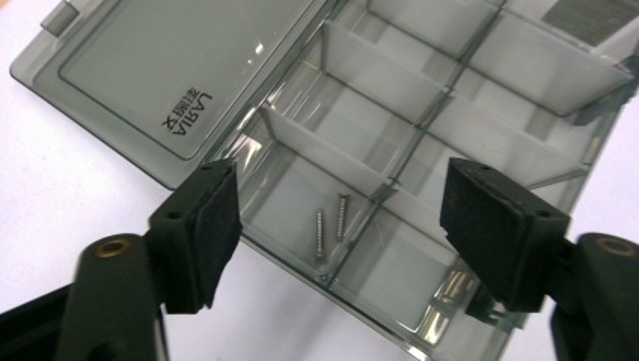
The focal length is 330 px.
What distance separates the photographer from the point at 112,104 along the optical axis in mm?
175

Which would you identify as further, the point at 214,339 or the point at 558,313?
the point at 214,339

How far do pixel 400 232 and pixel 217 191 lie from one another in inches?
4.25

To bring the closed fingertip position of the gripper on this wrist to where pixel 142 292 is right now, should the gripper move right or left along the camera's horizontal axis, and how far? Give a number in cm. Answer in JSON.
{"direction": "left", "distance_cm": 4.1}

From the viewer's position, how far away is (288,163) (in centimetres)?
17.2

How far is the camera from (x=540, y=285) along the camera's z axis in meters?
0.074

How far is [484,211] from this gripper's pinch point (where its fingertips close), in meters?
0.043

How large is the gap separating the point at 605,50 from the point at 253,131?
0.204 meters

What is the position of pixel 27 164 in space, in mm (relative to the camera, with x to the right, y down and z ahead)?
(-156, -8, 174)

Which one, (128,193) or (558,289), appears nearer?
(558,289)

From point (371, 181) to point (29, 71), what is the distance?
19.7cm

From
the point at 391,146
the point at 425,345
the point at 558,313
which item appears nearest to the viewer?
the point at 558,313

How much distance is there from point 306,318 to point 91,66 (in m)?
0.180

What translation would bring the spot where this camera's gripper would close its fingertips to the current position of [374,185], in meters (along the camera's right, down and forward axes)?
(0.014, -0.004, 0.029)

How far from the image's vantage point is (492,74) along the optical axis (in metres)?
0.180

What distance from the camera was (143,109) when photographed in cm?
17.2

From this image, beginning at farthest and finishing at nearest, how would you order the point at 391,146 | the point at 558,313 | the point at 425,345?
1. the point at 391,146
2. the point at 425,345
3. the point at 558,313

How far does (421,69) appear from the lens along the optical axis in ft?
0.605

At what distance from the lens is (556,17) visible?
18.2 cm

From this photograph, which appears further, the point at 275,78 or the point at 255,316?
the point at 275,78

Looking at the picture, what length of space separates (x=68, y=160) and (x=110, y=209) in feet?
0.125

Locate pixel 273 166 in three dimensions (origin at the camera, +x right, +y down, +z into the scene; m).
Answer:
(-0.023, -0.007, 0.172)

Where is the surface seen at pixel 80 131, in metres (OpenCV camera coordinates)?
(-0.131, -0.027, 0.178)

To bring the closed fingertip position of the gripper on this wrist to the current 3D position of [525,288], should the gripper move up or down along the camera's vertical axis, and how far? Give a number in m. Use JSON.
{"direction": "down", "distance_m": 0.018}

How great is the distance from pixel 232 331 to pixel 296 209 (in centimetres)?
6.6

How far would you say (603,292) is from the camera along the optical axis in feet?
0.183

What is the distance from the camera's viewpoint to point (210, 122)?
0.160 metres
